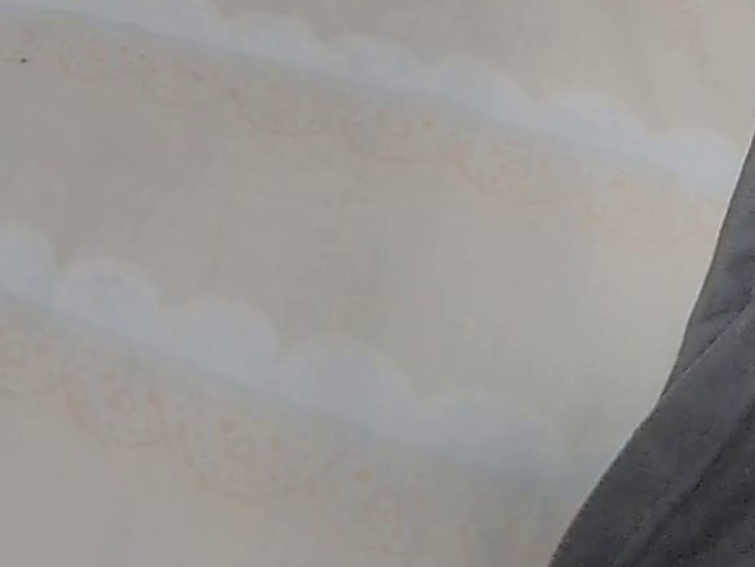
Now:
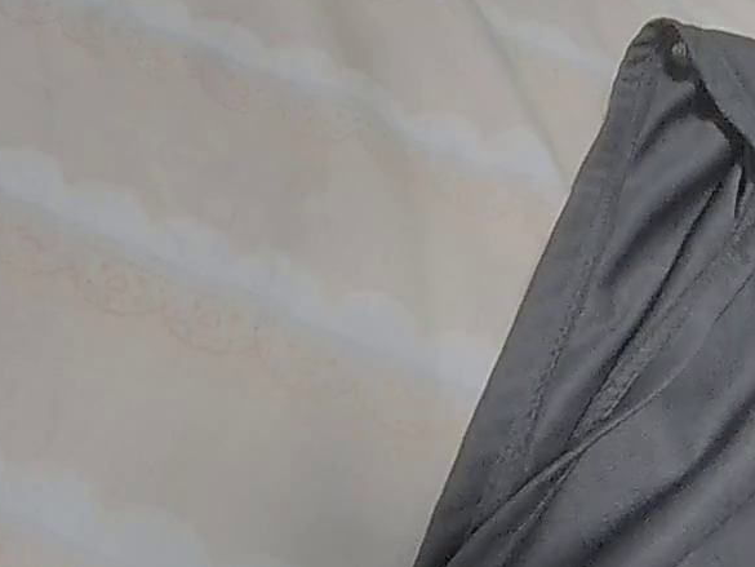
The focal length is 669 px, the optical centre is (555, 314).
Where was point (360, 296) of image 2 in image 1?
[571, 93]
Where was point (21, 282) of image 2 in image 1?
[179, 115]
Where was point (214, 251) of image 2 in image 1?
[396, 60]
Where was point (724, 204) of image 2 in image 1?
out of view
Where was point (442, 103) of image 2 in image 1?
out of view
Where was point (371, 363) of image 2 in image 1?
[592, 163]
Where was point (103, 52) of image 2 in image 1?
out of view
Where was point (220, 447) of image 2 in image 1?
[419, 263]
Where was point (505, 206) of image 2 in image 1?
out of view
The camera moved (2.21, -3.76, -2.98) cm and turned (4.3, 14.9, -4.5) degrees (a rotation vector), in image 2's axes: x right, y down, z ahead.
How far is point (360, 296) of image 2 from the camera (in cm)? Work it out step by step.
In image 1: (571, 93)
Lens distortion: small
With the camera's turn undone = (571, 93) rotated by (-4.3, -14.9, 4.5) degrees = (411, 138)
Disparity in y = 138 - 296 = -158 px
Pixels from centre = 138 - 314 = -176 px
Depth = (focal length * move down - pixels from centre * move ahead) / disparity = (669 * (-3.76) - (-176) * (-2.98)) / (-158) = (-2515.44 - 524.48) / (-158) = -3039.92 / (-158) = 19.2 cm
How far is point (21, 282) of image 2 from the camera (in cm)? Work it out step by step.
In image 1: (179, 115)
Lens distortion: too large to triangulate
Depth: about 15.1 cm
